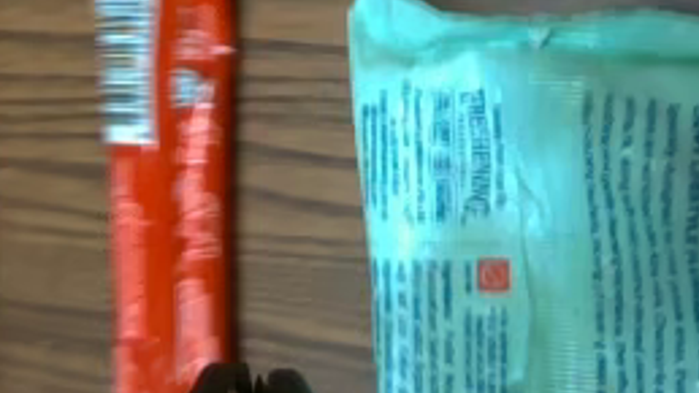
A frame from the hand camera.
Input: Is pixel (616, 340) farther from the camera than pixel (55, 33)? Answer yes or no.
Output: no
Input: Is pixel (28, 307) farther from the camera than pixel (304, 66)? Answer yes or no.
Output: yes
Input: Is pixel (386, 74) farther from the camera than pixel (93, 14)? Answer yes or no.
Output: no
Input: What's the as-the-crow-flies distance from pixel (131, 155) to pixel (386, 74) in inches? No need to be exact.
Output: 2 in
